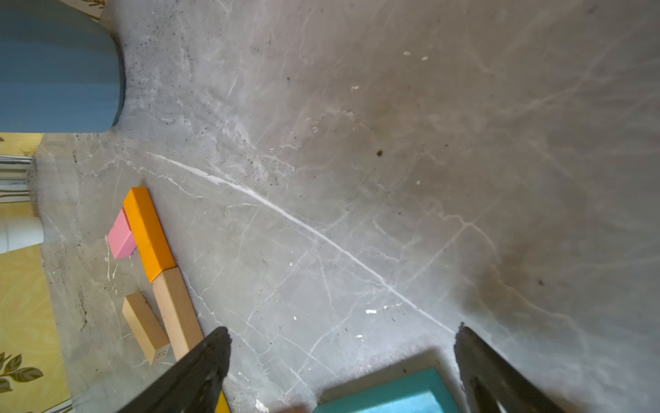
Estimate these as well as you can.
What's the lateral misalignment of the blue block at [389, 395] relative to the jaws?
2.6cm to the right, roughly.
